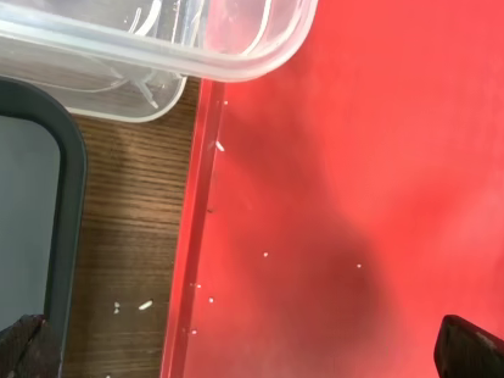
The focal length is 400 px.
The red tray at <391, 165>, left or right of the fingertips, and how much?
8.5 cm to the right

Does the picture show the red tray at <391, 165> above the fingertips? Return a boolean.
True

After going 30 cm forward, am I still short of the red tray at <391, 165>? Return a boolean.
False

